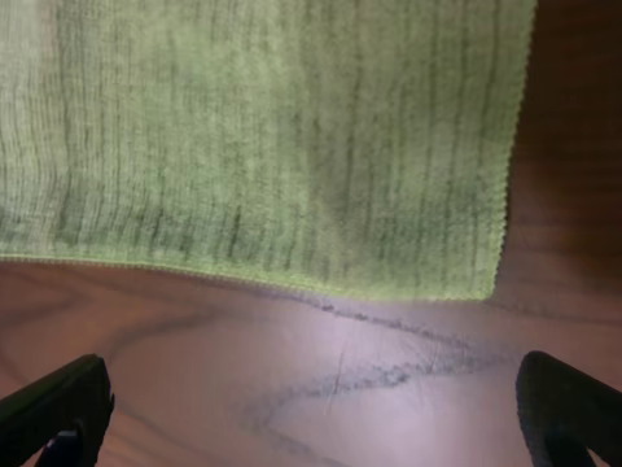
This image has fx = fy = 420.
Is the tool tip left of the green cloth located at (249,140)? Return a boolean. false
How far does the hand need to go straight ahead to be even with the green cloth? 8.3 cm
What's the tool-frame vertical offset between the gripper's line and the green cloth? up: 3.7 cm
